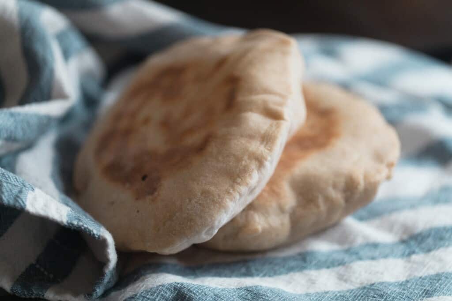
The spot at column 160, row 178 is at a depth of 382 millimeters.
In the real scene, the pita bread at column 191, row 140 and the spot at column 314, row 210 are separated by 72 millimeters, point to point.
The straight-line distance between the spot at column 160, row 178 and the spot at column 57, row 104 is 98 millimeters.
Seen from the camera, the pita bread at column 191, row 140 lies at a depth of 390 millimeters.
